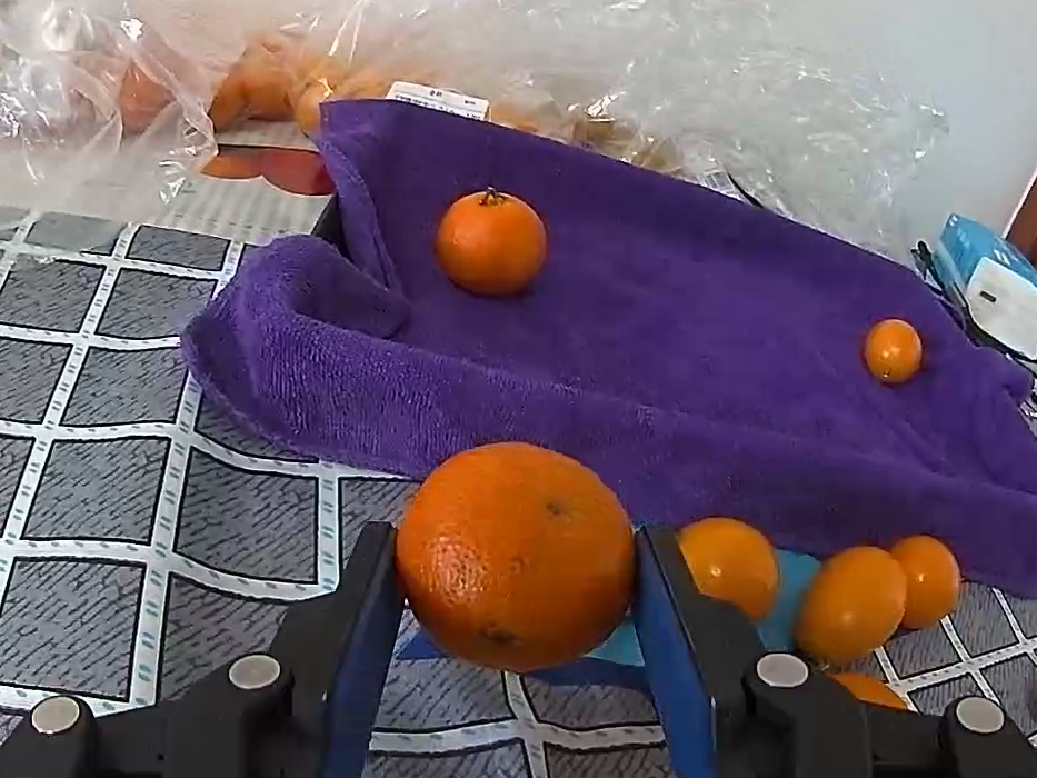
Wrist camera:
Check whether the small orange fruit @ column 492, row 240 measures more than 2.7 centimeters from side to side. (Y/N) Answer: Y
